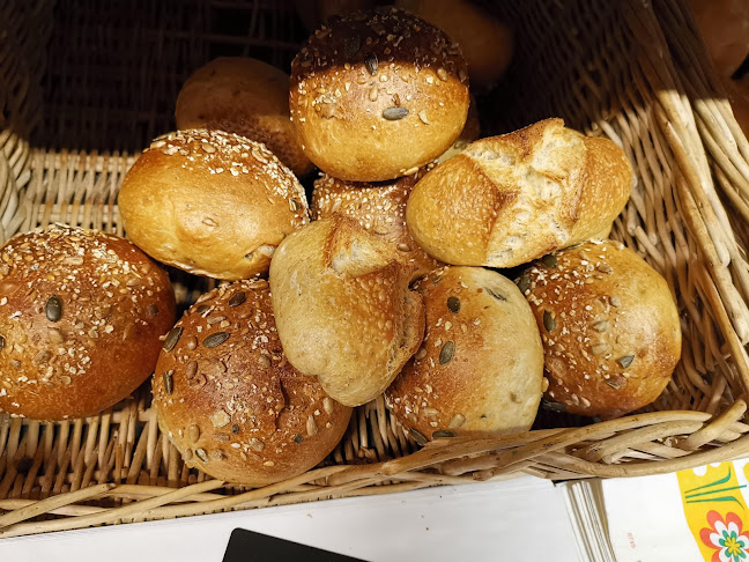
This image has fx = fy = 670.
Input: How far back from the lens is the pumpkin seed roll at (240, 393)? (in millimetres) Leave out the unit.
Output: 310
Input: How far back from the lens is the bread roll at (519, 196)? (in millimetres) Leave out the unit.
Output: 311
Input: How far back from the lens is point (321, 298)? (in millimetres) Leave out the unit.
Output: 281
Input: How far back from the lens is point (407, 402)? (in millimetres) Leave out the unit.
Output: 324
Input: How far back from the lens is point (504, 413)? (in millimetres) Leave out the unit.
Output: 308
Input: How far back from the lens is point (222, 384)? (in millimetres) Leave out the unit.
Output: 311
